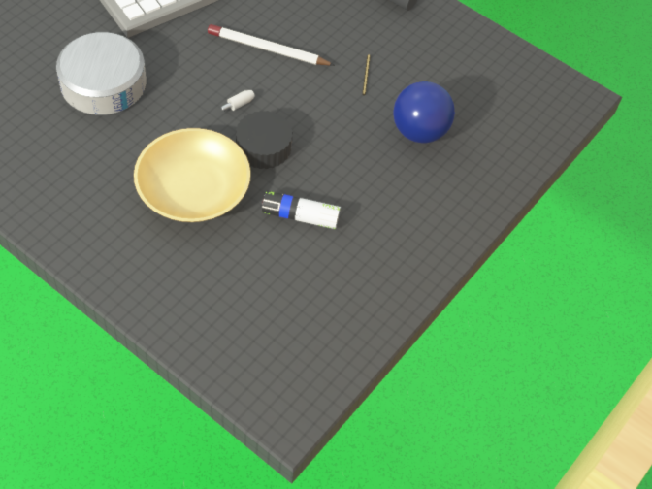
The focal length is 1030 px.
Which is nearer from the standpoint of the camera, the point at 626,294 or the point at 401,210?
the point at 401,210

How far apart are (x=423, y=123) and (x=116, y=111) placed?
0.981 ft

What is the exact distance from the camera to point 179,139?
98.1 cm

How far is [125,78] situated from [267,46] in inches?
6.20

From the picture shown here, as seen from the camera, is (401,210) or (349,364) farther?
(401,210)

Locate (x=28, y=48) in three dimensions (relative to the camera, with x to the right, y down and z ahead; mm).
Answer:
(-305, -202, 1053)

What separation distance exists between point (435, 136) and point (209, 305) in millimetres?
273

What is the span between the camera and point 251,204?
966 millimetres

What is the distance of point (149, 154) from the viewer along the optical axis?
0.967 meters

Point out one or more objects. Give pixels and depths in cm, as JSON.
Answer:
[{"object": "ball", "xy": [424, 112], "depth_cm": 97.4}, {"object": "bowl", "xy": [192, 175], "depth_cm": 97.5}, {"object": "battery", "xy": [301, 210], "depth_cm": 94.4}, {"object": "cap", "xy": [265, 139], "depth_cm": 98.2}]

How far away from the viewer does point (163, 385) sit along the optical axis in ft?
5.917

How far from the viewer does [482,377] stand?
1.857m

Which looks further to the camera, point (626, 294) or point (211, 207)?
point (626, 294)

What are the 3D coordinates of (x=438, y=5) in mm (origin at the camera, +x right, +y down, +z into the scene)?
(122, -260, 1126)

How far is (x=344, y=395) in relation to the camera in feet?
2.845

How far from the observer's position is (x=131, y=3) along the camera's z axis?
1074 mm

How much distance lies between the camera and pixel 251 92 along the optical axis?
1.027 metres

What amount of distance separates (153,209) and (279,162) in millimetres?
136
